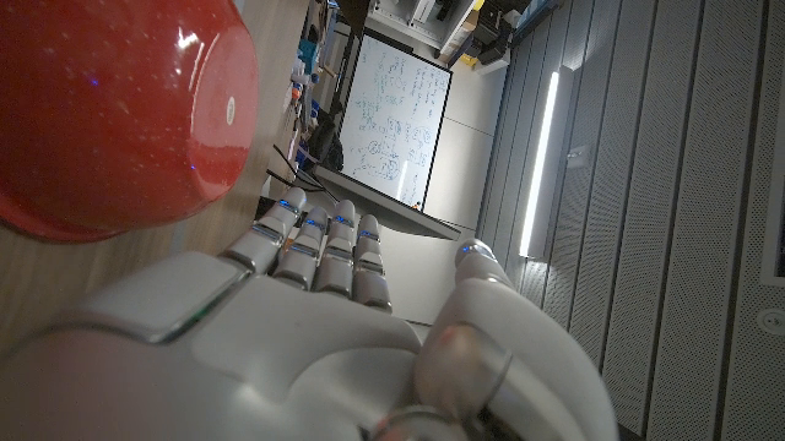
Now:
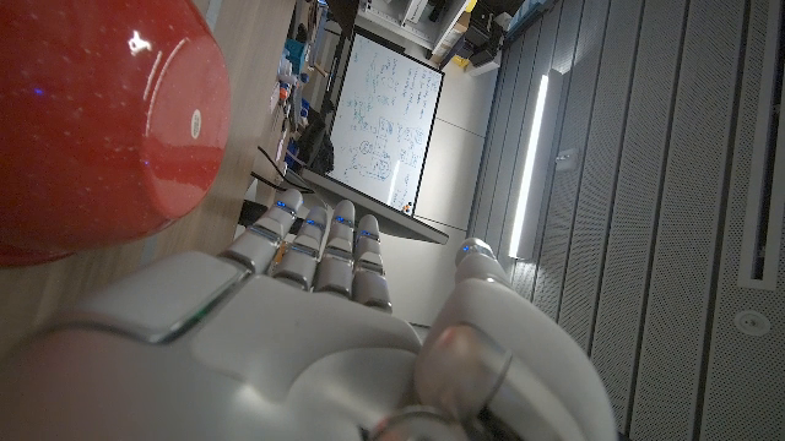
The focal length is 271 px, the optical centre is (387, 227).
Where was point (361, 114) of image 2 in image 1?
[369, 114]
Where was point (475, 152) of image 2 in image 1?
[484, 151]
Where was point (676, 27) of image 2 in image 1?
[692, 19]
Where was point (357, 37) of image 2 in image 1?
[366, 38]
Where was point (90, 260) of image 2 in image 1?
[129, 243]
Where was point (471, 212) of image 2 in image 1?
[480, 211]
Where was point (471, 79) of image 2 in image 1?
[479, 77]
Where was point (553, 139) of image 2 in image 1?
[564, 136]
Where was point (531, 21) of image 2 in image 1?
[540, 18]
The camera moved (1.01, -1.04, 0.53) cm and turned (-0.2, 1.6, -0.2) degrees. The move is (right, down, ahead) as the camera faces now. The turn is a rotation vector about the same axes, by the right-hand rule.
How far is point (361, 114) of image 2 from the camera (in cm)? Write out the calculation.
Same point in image 1: (369, 114)
Lens distortion: small, but non-square pixels can throw off triangulation
Estimated depth ≈ 203.4 cm
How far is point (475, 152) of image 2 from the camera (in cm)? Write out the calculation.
Same point in image 1: (484, 151)
Lens distortion: small
Without the rotation = (484, 151) rotated by (0.2, -1.6, 0.2) degrees = (476, 151)
Parallax in x = 476 − 475 = 1 px, too small to triangulate
Estimated depth ≈ 250.4 cm
